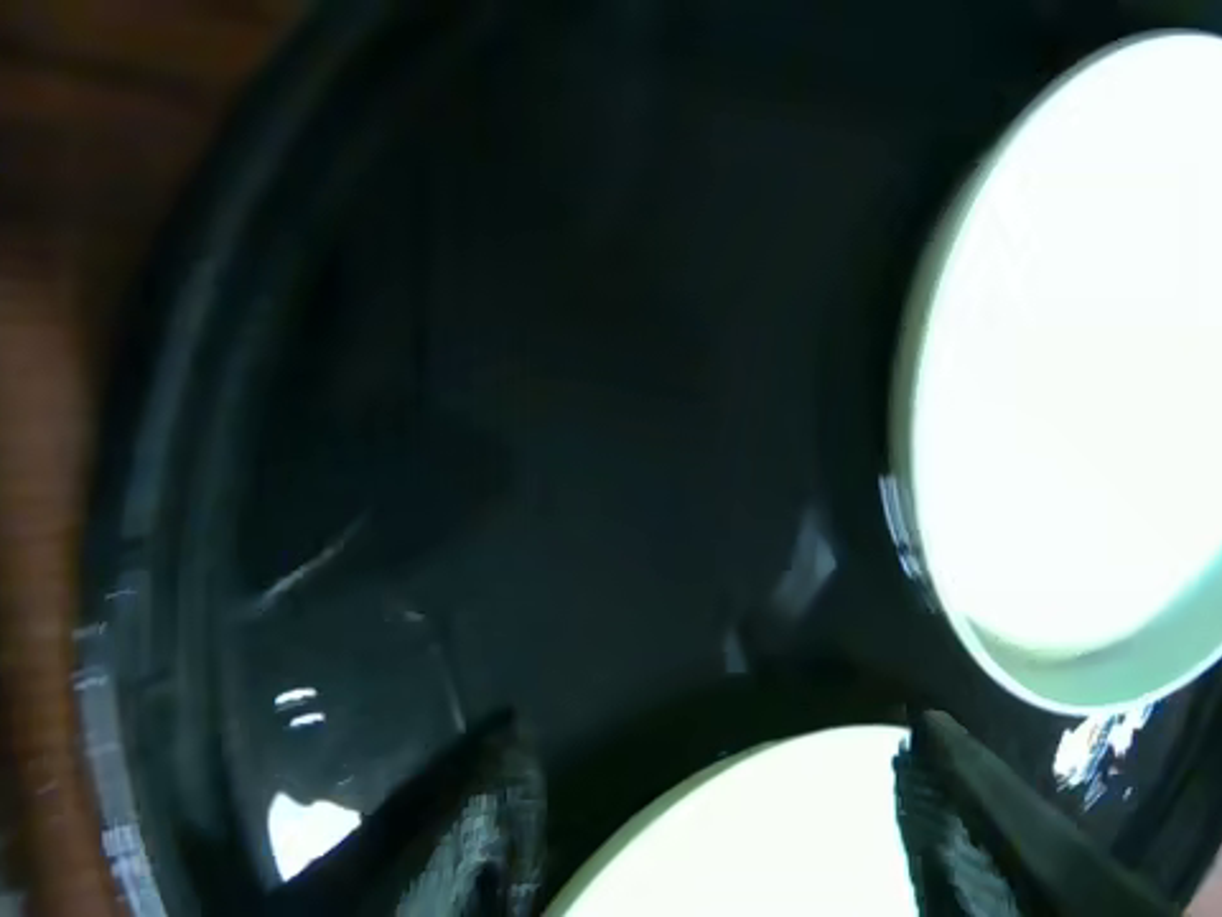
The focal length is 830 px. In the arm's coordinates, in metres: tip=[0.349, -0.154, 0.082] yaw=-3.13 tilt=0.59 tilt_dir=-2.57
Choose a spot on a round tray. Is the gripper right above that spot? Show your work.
Round tray: at (492, 462)
Where the gripper would land: (505, 566)
Offset right in the picture ≈ -0.002 m
Offset up in the picture ≈ 0.022 m
Picture right, in the arm's axes = (cos(yaw), sin(yaw)) = (cos(-3.13), sin(-3.13)) = (-1.000, -0.012)
Picture up, in the arm's axes = (-sin(yaw), cos(yaw)) = (0.012, -1.000)
Move = offset right * picture right + offset up * picture up = -0.002 * (-1.000, -0.012) + 0.022 * (0.012, -1.000) = (0.002, -0.022) m
New position = tip + move = (0.349, -0.154) + (0.002, -0.022) = (0.351, -0.176) m
Length of the move = sqrt(0.002^2 + (-0.022)^2) = 0.022 m
Lined up (within 0.02 m)? 0.022 >= 0.02, so no
